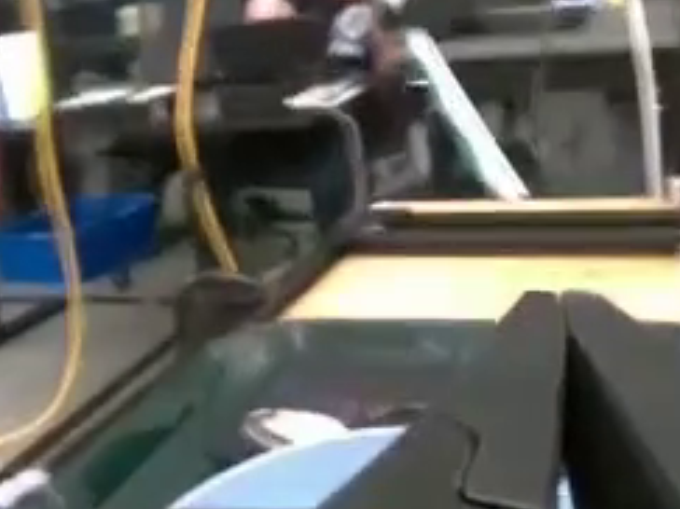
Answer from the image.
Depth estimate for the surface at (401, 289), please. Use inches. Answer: 28.8 inches
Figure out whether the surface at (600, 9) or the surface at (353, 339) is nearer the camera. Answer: the surface at (353, 339)
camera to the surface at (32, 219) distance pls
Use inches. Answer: 141.0 inches
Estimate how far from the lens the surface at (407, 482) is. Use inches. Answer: 2.5 inches
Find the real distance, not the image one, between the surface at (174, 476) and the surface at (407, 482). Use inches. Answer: 18.0 inches
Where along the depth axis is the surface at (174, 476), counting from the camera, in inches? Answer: 19.7 inches
